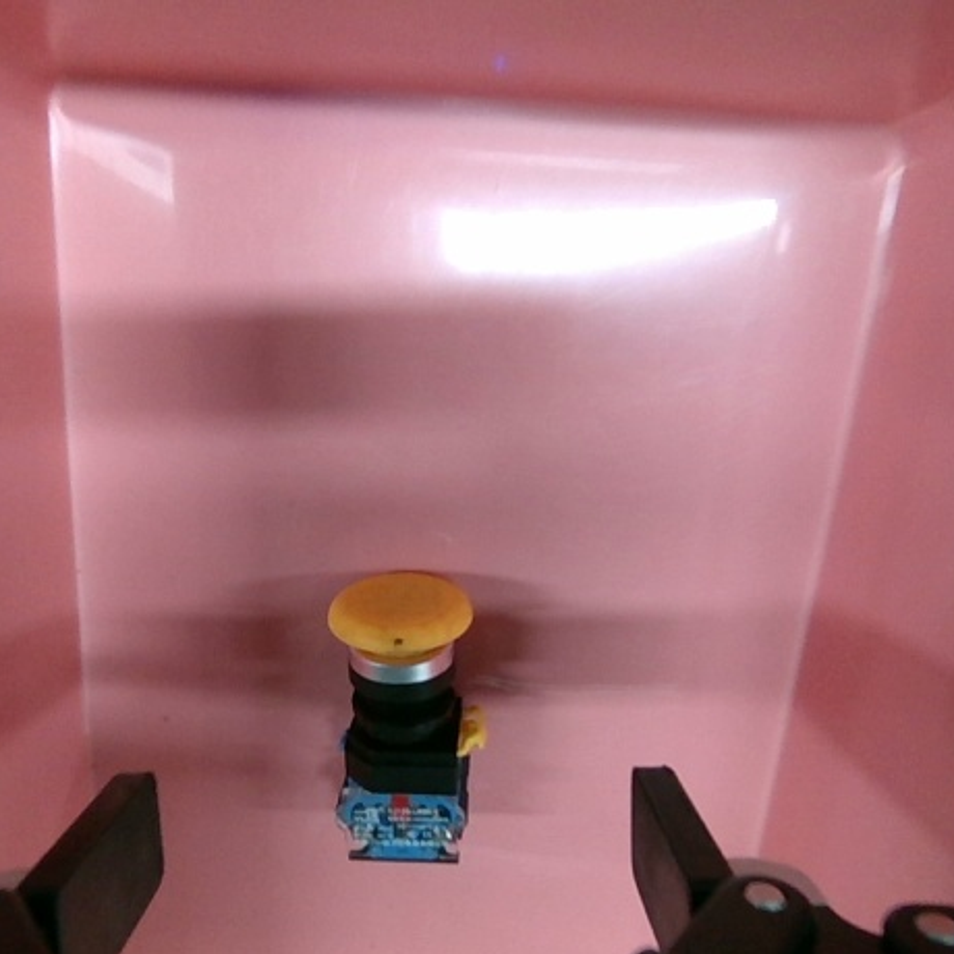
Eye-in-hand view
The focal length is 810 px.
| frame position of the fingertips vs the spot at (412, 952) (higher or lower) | higher |
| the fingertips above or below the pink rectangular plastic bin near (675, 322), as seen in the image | below |
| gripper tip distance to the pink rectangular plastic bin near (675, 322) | 13.9 cm |
